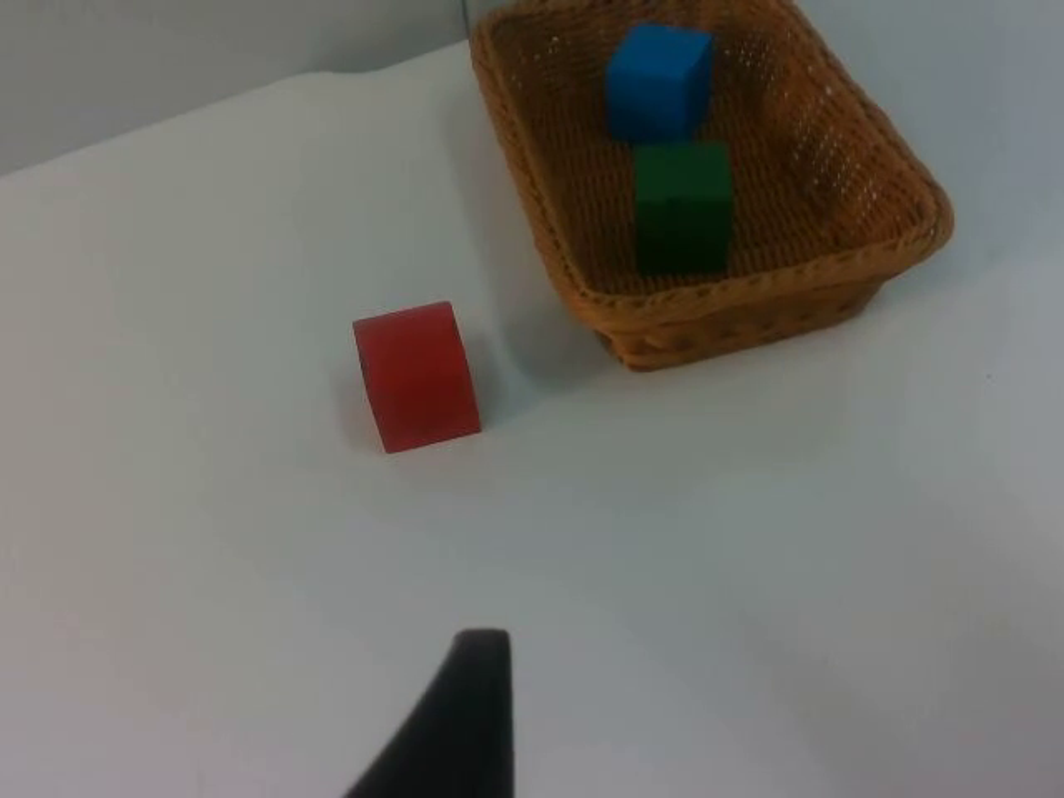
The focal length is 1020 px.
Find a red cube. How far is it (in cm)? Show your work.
Pixel: (411, 353)
Opposite edges: (400, 311), (433, 442)
Size in the image = √((433 − 400)² + (442 − 311)²) = 135 px
Real size ≈ 6.6 cm
Distance = focal length × real size / size in the image = 1020 × 6.6 / 135 = 49.9 cm
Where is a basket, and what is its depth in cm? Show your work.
Pixel: (840, 208)
Opposite edges: (529, 215), (866, 95)
Size in the image = √((866 − 529)² + (215 − 95)²) = 358 px
Real size ≈ 19.9 cm
Distance = focal length × real size / size in the image = 1020 × 19.9 / 358 = 56.7 cm
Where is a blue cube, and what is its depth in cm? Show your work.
Pixel: (659, 70)
Opposite edges: (607, 83), (709, 83)
Size in the image = 709 − 607 = 102 px
Real size ≈ 6.3 cm
Distance = focal length × real size / size in the image = 1020 × 6.3 / 102 = 63.0 cm
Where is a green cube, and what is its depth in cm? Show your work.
Pixel: (685, 200)
Opposite edges: (684, 143), (684, 273)
Size in the image = 273 − 143 = 130 px
Real size ≈ 6.8 cm
Distance = focal length × real size / size in the image = 1020 × 6.8 / 130 = 53.4 cm
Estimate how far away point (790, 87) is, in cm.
60.4
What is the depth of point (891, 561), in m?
0.448
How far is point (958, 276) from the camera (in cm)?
55.5
